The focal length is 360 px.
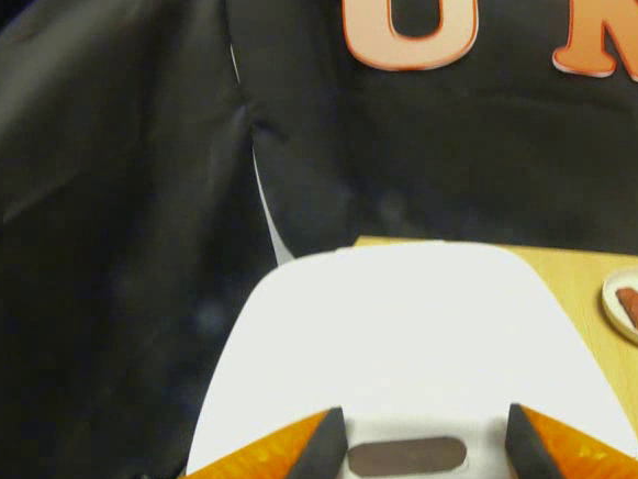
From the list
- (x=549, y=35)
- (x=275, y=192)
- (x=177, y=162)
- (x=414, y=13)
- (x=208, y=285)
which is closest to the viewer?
(x=549, y=35)

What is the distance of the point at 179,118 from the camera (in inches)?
26.67

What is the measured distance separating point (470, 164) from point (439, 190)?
96 mm

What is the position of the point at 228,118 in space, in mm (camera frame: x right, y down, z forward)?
(-237, -331, 799)

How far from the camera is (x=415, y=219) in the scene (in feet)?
2.549

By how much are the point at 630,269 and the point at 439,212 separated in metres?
0.427

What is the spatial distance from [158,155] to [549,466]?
761 mm

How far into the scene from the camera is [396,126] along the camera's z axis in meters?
0.691

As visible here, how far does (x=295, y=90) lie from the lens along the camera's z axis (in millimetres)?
761

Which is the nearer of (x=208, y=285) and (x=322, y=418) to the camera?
(x=322, y=418)

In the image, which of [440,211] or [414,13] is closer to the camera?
[414,13]

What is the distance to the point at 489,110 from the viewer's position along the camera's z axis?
0.571 metres

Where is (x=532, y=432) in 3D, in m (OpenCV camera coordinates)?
(0.077, 0.085, 0.097)

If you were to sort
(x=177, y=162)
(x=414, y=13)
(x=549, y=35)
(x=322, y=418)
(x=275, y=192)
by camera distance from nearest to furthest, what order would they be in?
1. (x=322, y=418)
2. (x=549, y=35)
3. (x=414, y=13)
4. (x=177, y=162)
5. (x=275, y=192)

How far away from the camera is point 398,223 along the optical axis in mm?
810

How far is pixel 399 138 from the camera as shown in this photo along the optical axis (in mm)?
703

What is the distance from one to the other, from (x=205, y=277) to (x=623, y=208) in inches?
36.27

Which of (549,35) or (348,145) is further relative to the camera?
(348,145)

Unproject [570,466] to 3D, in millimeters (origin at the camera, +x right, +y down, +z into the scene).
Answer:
(74, 83, 67)

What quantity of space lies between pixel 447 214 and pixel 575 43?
49.9cm

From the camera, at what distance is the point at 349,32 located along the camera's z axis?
630 millimetres

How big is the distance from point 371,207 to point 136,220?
528mm

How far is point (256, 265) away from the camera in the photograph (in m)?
0.949
